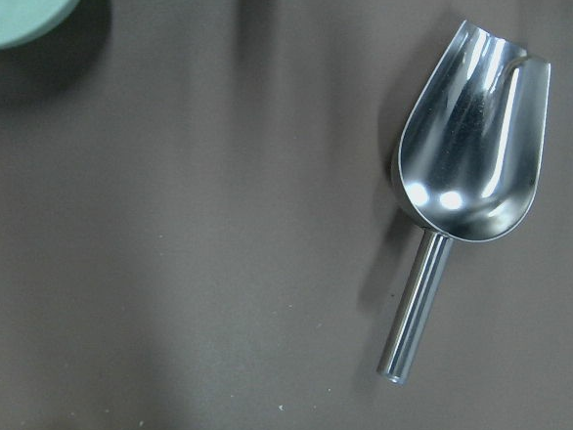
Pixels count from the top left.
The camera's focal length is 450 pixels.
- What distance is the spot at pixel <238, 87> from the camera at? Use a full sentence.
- From the viewpoint of this photo, the spot at pixel <238, 87> is 0.294 metres away.
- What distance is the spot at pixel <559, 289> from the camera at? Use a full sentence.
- From the viewpoint of this photo, the spot at pixel <559, 289> is 0.351 metres away.
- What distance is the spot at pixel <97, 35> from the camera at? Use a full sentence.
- From the viewpoint of this photo, the spot at pixel <97, 35> is 0.277 metres away.
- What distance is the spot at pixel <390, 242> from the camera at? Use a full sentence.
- From the viewpoint of this photo, the spot at pixel <390, 242> is 0.324 metres away.
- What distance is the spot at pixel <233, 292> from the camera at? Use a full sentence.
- From the viewpoint of this photo, the spot at pixel <233, 292> is 0.311 metres away.
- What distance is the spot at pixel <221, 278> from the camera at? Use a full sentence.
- From the viewpoint of this photo, the spot at pixel <221, 278> is 0.309 metres away.
